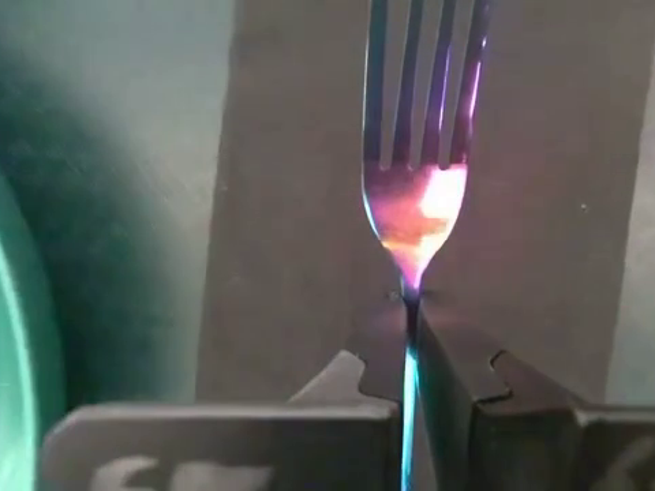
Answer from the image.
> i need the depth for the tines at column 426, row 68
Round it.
Maybe 10 cm.
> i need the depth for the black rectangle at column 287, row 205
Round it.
Maybe 13 cm.
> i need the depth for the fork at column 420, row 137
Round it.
Maybe 10 cm.
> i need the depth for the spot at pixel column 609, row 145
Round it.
Maybe 11 cm.
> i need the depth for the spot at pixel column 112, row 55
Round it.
Maybe 14 cm.
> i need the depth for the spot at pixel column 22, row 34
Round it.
Maybe 15 cm.
